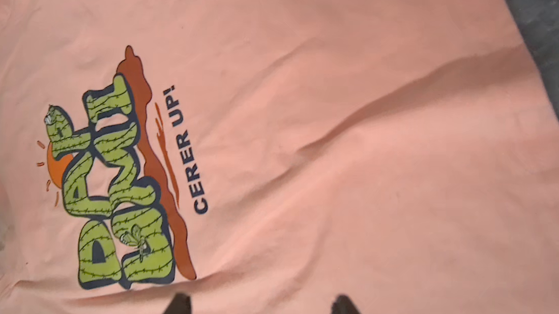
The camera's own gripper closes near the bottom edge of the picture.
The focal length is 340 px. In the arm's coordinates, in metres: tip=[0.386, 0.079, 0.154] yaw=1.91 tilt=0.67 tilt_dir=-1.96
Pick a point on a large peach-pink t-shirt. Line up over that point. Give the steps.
Large peach-pink t-shirt: at (323, 74)
Where the gripper would land: (371, 191)
Error right in the image ≈ -0.031 m
Error up in the image ≈ 0.070 m
Image right, in the arm's axes = (cos(yaw), sin(yaw)) = (cos(1.91), sin(1.91)) = (-0.333, 0.943)
Image up, in the arm's axes = (-sin(yaw), cos(yaw)) = (-0.943, -0.333)
Move = error right × image right + error up × image up = -0.031 × (-0.333, 0.943) + 0.070 × (-0.943, -0.333) = (-0.056, -0.053) m
Goal = tip + move = (0.386, 0.079) + (-0.056, -0.053) = (0.330, 0.026) m
Length of the move = √((-0.056)² + (-0.053)²) = 0.077 m
Lined up already (within 0.02 m)? 0.077 ≥ 0.02, so no
